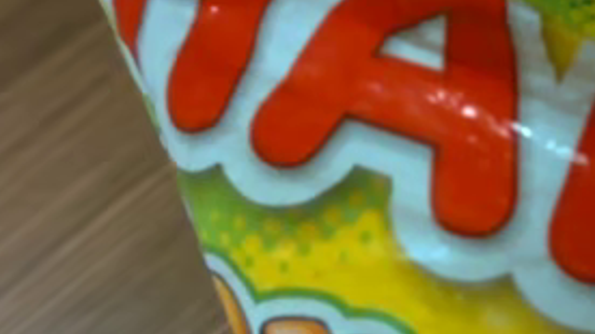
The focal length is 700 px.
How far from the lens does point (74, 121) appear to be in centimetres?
21.8

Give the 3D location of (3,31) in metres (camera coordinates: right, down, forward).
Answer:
(-0.082, -0.039, 0.224)

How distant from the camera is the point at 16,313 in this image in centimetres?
21.2

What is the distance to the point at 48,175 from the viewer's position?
0.710ft

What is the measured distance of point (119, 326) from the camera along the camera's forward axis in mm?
208

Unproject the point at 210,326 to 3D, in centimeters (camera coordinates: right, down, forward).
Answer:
(-2.4, 4.5, 20.5)

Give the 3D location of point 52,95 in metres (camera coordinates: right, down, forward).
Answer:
(-0.068, -0.020, 0.220)

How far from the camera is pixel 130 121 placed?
0.22 m

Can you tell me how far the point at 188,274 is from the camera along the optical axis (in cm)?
20.8

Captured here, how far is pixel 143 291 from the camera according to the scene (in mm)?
208

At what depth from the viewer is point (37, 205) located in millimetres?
216

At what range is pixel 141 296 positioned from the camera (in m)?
0.21
